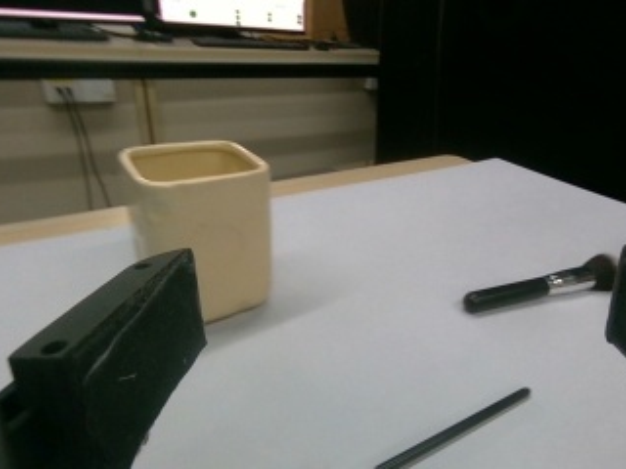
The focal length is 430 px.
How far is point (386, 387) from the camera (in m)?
0.26
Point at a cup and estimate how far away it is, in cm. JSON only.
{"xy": [192, 212], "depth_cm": 25.2}
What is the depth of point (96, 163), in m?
1.30
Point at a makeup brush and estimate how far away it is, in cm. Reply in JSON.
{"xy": [593, 276], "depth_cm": 37.1}
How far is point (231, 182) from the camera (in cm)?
26.0
